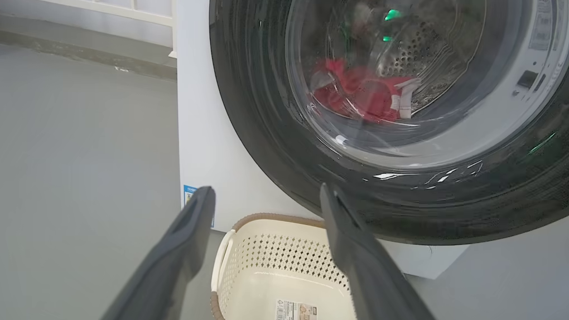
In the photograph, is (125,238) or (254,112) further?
(125,238)

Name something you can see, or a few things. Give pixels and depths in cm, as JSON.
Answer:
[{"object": "big white boxy washing machine", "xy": [203, 118], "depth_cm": 42.1}]

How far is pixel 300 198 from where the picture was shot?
40.9 centimetres

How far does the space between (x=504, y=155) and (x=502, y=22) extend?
0.566ft

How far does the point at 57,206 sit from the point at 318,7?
0.640m

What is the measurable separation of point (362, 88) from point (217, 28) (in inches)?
10.07

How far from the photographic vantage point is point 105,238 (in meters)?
0.521

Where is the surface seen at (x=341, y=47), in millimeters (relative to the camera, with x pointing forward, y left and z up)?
(420, -90, 178)

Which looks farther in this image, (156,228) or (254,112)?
(156,228)

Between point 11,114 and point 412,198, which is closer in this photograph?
point 412,198

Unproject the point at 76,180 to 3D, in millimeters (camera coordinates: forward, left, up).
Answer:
(618, 489, -50)

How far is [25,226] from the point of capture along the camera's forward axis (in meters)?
0.503

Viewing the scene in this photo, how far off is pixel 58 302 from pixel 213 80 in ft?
1.405

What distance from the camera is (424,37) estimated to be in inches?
15.08

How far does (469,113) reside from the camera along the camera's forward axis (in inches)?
15.38

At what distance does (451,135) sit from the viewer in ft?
1.353

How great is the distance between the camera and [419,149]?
0.431 meters

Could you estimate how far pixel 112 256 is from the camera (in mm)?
496
